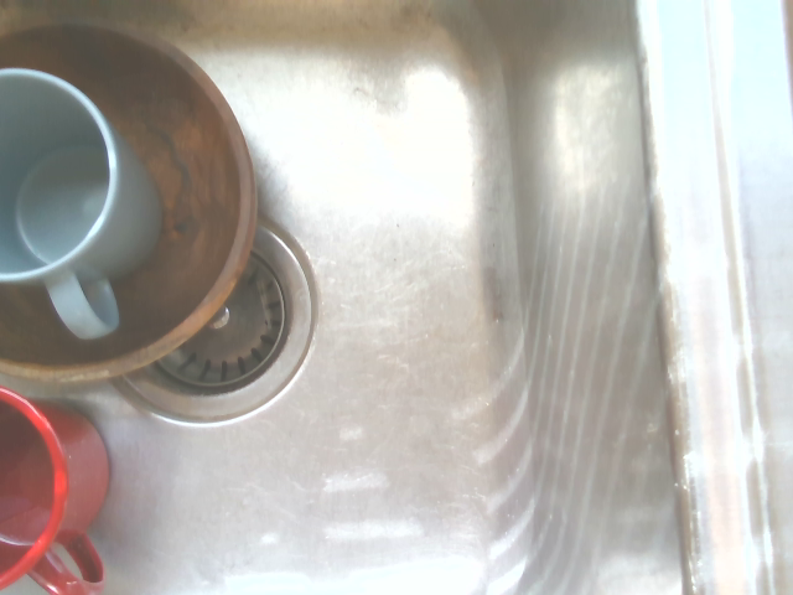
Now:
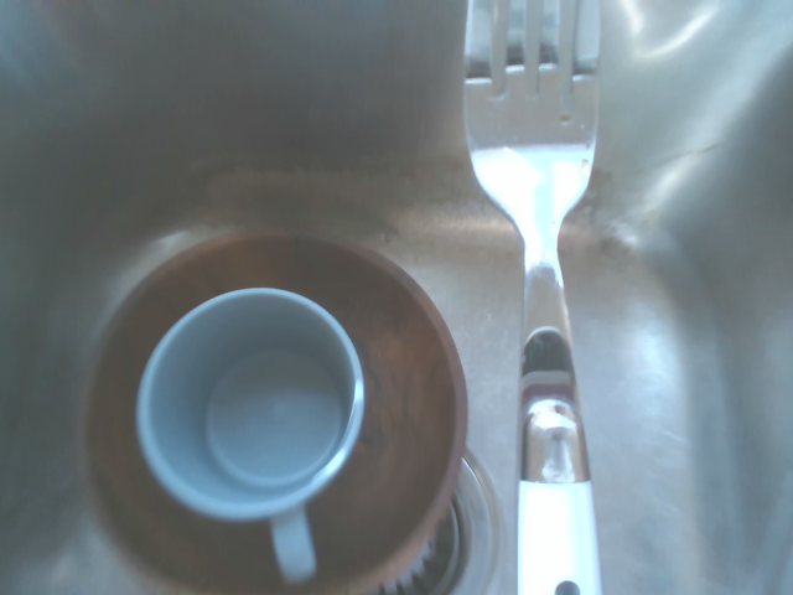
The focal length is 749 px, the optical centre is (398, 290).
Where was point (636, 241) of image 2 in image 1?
[441, 5]
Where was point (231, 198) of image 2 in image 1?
[26, 5]
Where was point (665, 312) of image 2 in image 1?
[469, 75]
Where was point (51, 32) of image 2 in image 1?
out of view
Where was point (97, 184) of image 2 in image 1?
out of view
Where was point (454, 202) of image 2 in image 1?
out of view
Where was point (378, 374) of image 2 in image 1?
[184, 164]
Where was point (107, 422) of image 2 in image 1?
out of view
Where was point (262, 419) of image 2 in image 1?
[68, 216]
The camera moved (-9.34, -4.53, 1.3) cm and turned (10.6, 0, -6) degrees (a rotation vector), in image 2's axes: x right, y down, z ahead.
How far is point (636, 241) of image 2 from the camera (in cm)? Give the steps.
In image 1: (441, 5)
Lens distortion: small
Corrected for the turn = (441, 5) rotated by (-10.6, 0, 6) degrees = (460, 160)
Parallax in x = 460 - 636 = -176 px
Pixels from centre = 460 - 398 = 62 px
Depth = (focal length × move right - pixels from centre × move ahead) / parallax = (749 × (-9.34) - 62 × 1.3) / (-176) = (-6995.66 - 80.6) / (-176) = -7076.26 / (-176) = 40.2 cm
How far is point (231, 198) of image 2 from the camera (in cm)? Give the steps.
In image 1: (26, 5)
Lens distortion: small
Corrected for the turn = (26, 5) rotated by (-10.6, 0, 6) degrees = (69, 120)
Parallax in x = 69 - 231 = -162 px
Pixels from centre = 69 - 398 = -329 px
Depth = (focal length × move right - pixels from centre × move ahead) / parallax = (749 × (-9.34) - (-329) × 1.3) / (-162) = (-6995.66 - (-427.7)) / (-162) = -6567.96 / (-162) = 40.5 cm
